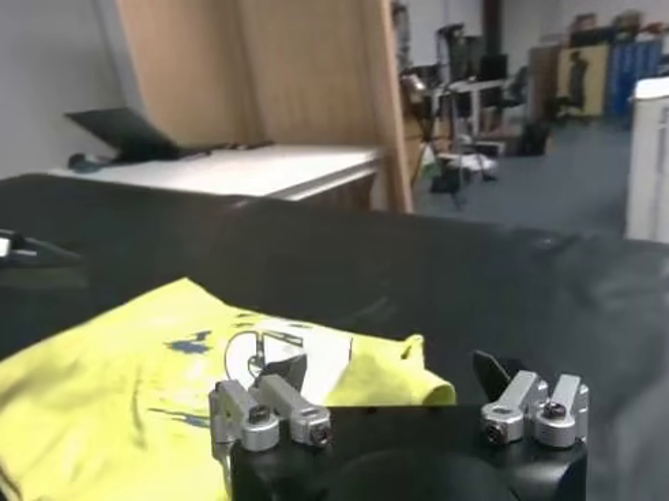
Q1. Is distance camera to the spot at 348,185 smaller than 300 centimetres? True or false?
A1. true

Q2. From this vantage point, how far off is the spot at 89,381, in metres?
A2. Close to 0.32 metres.

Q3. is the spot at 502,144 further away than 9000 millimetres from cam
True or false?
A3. false

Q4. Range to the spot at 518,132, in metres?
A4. Approximately 5.22 metres.

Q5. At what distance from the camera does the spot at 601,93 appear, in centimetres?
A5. It's 648 centimetres away.

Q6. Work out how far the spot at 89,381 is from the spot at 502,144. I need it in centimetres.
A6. Somewhere around 529 centimetres.

